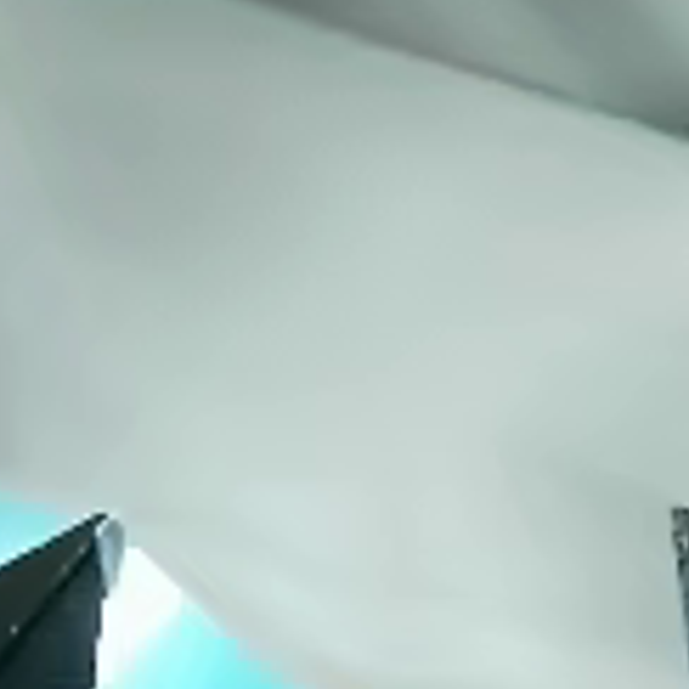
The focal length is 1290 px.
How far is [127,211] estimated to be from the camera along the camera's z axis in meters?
0.318

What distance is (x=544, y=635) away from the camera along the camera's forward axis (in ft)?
0.978

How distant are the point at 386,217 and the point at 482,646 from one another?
104 millimetres

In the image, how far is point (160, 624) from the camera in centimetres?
35.1

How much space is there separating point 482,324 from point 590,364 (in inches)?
0.99

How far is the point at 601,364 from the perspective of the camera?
276mm

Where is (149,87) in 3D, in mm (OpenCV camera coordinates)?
(-46, -61, 305)

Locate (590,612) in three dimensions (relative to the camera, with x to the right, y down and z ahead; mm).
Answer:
(55, 60, 292)

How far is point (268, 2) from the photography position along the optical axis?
0.287 m

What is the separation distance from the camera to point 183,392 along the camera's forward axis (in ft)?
1.072

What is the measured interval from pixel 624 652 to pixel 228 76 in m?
0.158

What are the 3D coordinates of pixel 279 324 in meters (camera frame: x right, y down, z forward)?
(-0.015, -0.005, 0.308)

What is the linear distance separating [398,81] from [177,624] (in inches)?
6.26

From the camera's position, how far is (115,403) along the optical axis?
33.7cm

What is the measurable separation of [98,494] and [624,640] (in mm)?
144

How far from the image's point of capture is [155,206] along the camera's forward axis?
314 mm

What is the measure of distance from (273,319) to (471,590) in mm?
79

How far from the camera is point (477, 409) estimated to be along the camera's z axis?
291 mm
